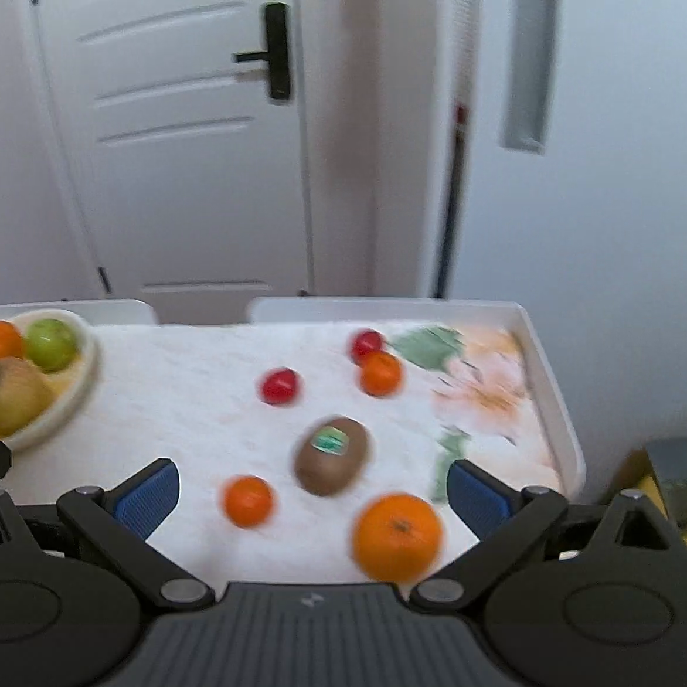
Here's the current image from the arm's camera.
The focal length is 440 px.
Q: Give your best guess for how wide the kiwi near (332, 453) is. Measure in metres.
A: 0.046
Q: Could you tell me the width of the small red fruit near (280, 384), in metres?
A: 0.033
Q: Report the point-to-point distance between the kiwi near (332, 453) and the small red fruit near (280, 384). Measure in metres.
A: 0.091
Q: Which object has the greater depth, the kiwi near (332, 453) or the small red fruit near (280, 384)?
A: small red fruit
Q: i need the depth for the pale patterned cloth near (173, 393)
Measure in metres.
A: 0.387
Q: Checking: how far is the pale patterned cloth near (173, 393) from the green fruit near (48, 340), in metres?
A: 0.144
